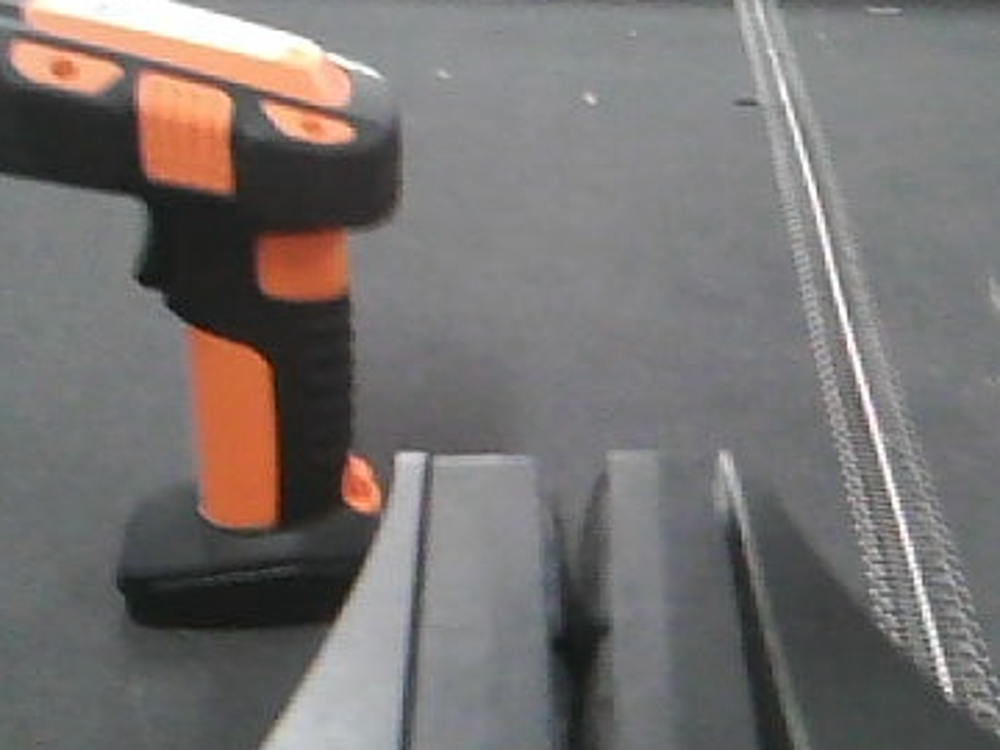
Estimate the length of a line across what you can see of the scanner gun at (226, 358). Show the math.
True size ~ 16.3 cm
Endpoints: (170, 1), (262, 580)
Apparent size = sqrt((262 - 170)**2 + (580 - 1)**2) = 586 px
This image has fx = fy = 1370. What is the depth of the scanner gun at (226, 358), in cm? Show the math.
Depth = focal length * true size / apparent size = 1370 * 16.3 / 586 = 38.1 cm
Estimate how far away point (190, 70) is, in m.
0.333
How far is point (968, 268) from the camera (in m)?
0.602
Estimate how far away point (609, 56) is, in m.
0.836
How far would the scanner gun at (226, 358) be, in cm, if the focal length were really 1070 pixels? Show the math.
Depth = focal length * true size / apparent size = 1070 * 16.3 / 586 = 29.8 cm
